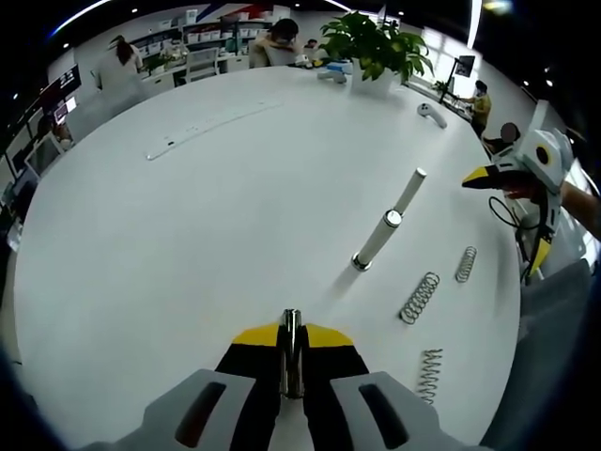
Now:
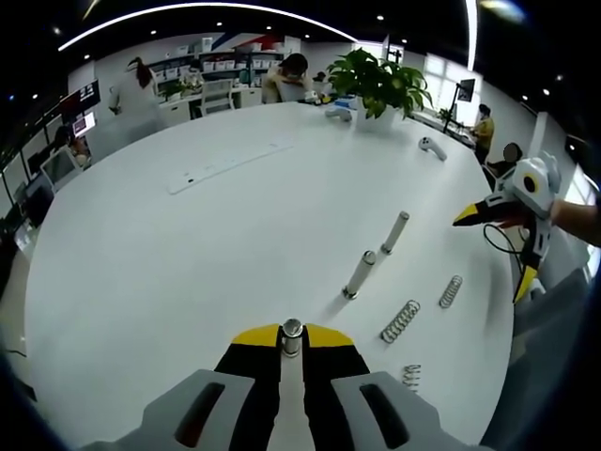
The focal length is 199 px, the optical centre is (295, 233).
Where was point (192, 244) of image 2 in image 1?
[170, 213]
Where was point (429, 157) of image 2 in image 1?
[429, 123]
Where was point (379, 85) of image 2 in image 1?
[377, 48]
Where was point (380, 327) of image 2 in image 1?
[398, 305]
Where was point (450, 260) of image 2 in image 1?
[461, 229]
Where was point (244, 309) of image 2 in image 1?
[233, 289]
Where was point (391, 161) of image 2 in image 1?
[390, 122]
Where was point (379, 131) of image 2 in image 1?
[376, 94]
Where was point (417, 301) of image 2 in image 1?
[436, 273]
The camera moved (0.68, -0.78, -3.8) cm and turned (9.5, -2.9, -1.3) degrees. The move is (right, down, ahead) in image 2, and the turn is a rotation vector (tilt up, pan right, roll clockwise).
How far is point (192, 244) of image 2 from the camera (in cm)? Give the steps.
Match in image 1: (170, 213)
Lens distortion: too large to triangulate
Depth: about 21.4 cm
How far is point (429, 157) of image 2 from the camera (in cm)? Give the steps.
Match in image 1: (429, 123)
Lens distortion: too large to triangulate
Depth: about 53.9 cm
